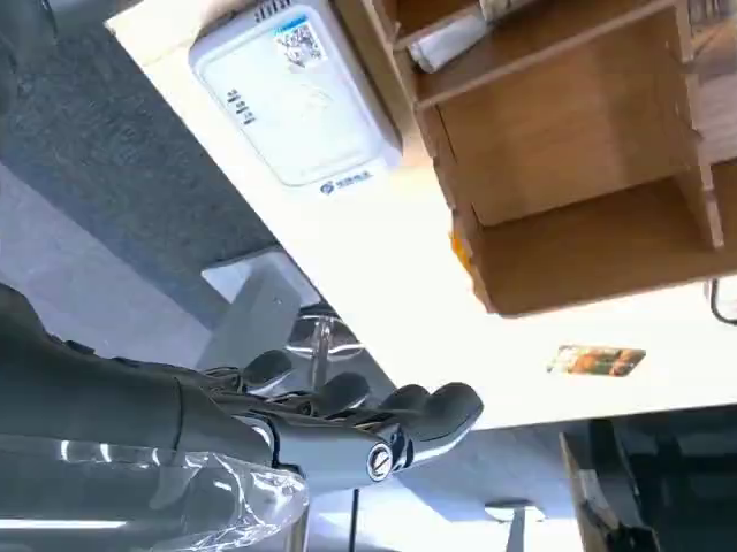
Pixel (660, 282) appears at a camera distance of 218 millimetres.
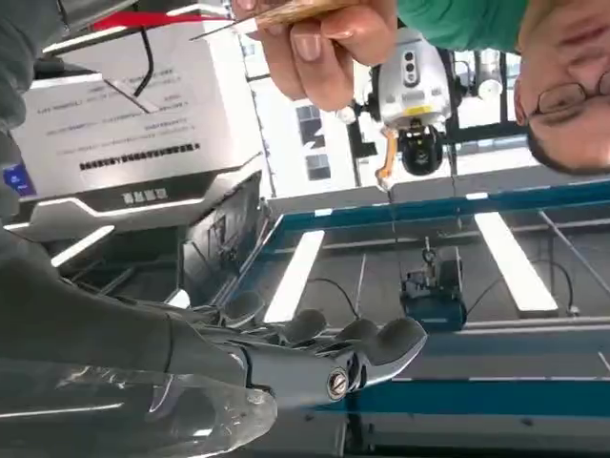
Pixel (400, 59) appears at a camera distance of 1487 millimetres.
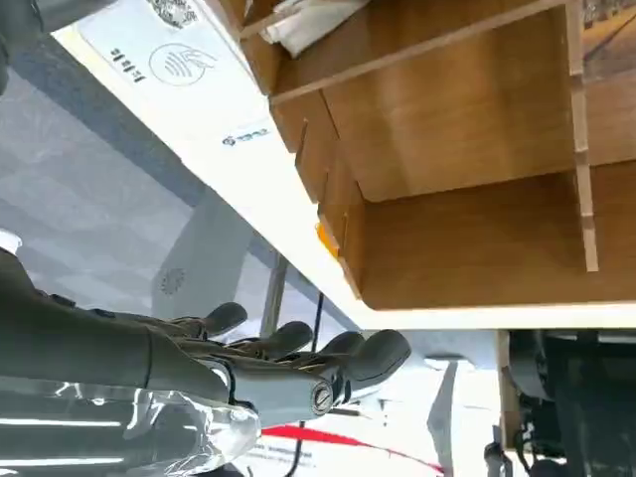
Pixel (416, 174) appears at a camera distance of 215 millimetres.
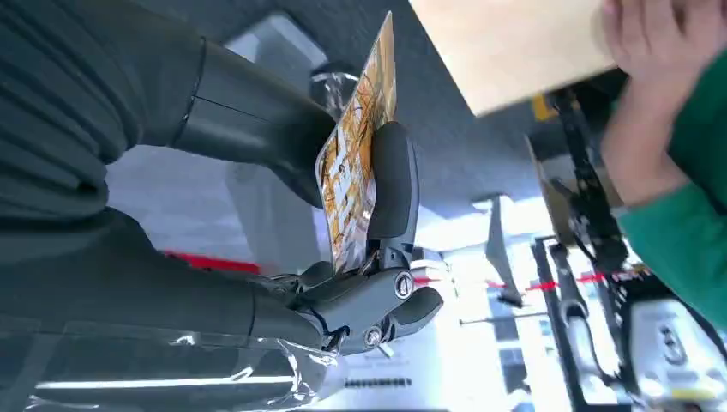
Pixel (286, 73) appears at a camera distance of 1400 millimetres.
